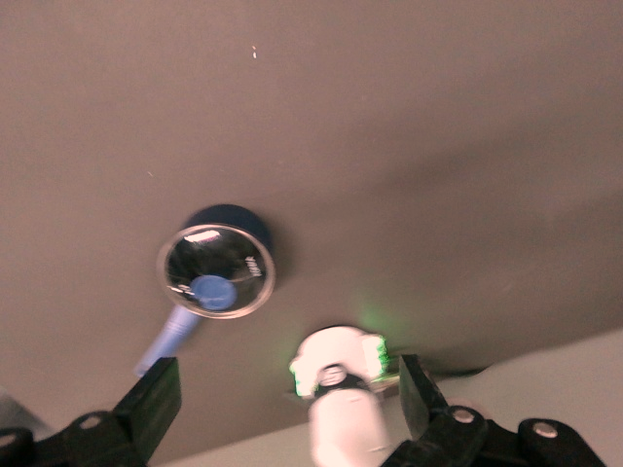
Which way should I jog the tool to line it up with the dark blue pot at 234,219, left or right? Looks like left.
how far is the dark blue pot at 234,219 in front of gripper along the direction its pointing 16.7 in or so.
